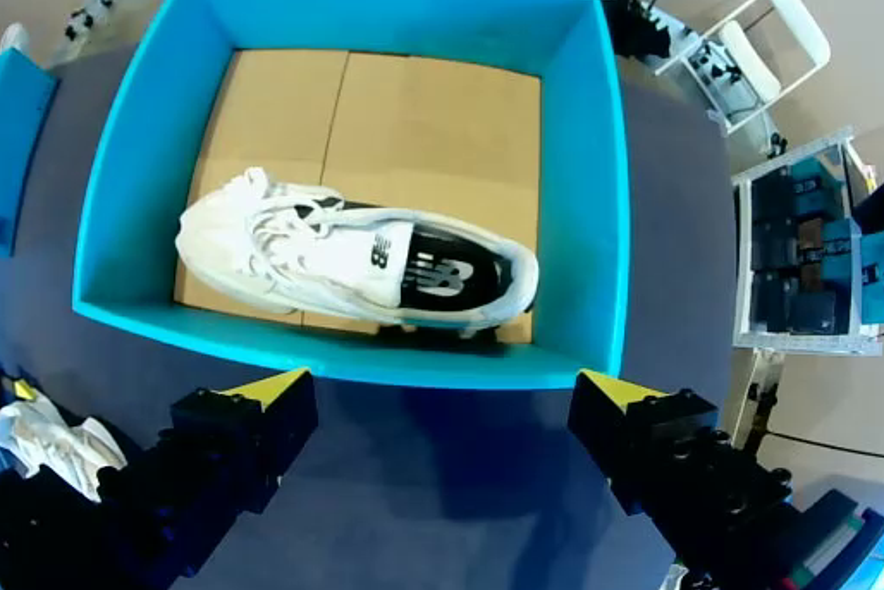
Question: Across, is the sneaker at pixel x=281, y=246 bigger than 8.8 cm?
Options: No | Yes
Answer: No

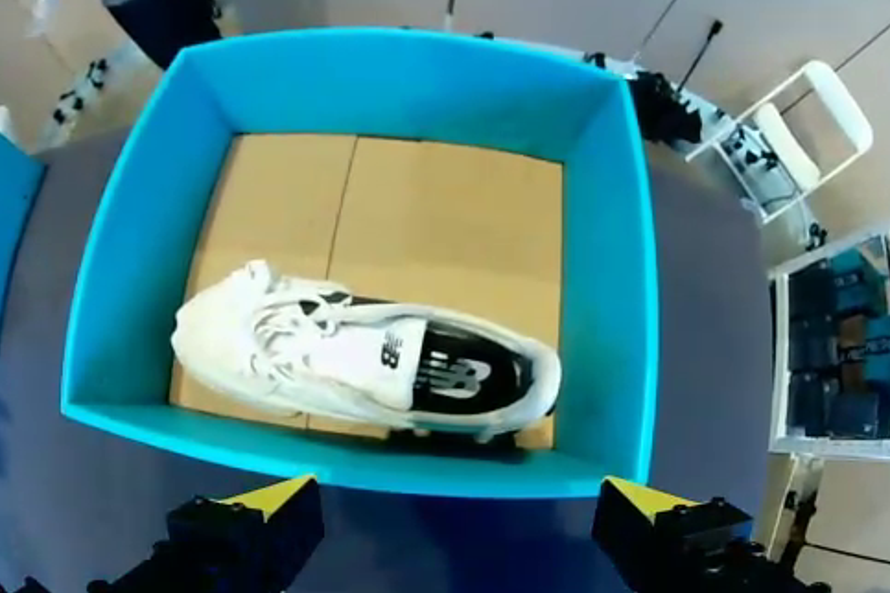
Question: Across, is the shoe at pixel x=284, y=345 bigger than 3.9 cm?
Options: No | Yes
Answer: Yes

